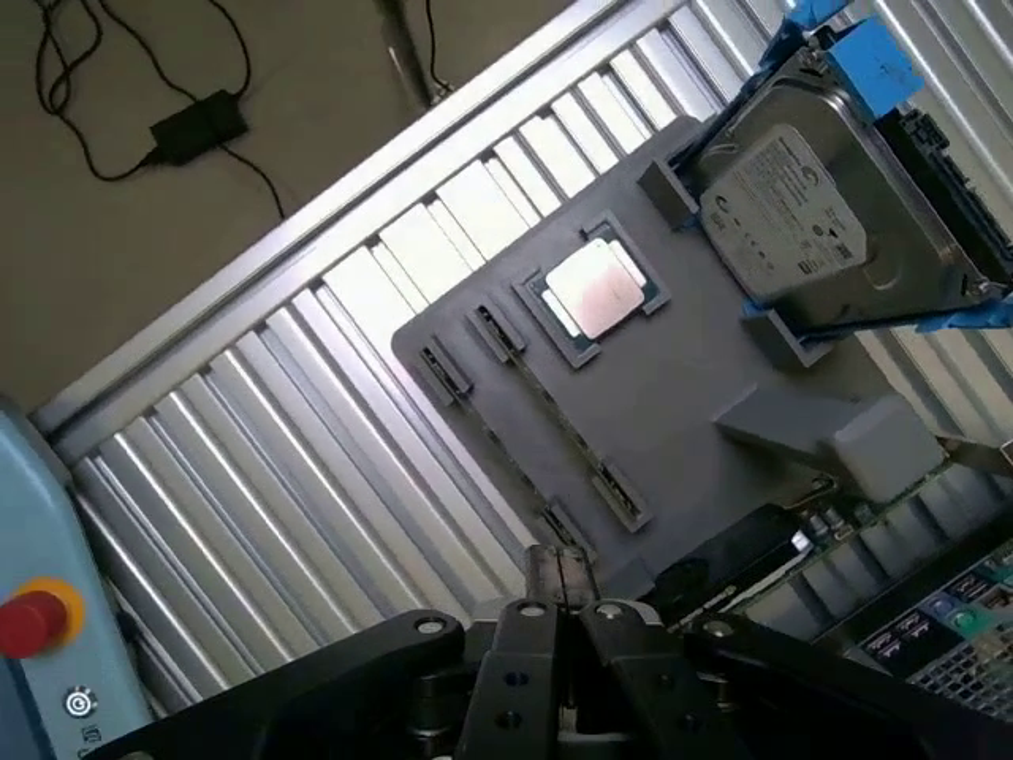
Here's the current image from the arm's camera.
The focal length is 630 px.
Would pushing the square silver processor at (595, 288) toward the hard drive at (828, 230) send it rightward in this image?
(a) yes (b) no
a
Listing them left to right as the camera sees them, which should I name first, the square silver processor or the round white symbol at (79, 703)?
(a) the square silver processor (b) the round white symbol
b
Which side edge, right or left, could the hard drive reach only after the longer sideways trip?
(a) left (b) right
a
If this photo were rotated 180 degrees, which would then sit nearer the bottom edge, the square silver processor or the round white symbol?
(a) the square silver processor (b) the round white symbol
a
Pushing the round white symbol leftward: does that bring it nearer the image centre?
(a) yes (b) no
b
